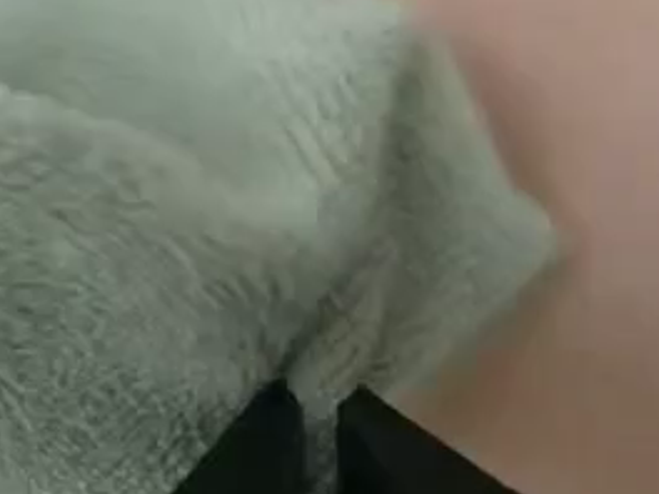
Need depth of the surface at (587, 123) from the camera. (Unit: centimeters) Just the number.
11.4
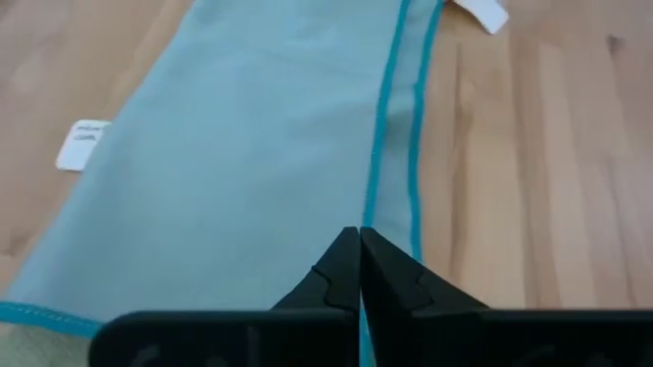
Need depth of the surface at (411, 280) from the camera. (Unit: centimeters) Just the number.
6.9
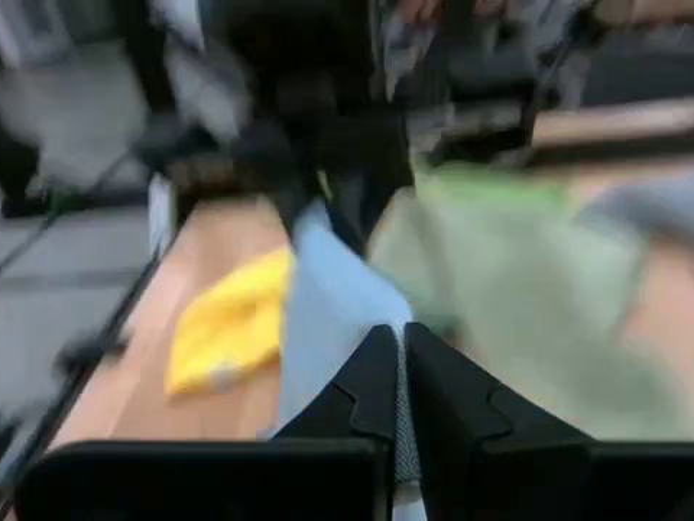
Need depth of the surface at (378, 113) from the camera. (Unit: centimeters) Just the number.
20.0
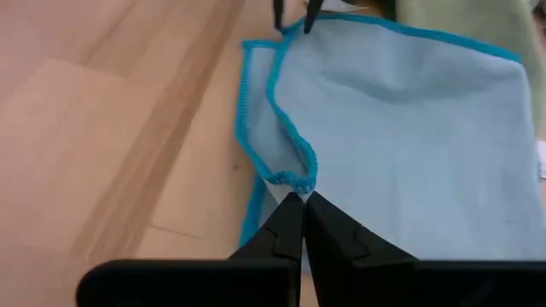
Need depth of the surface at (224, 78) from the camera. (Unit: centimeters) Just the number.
18.7
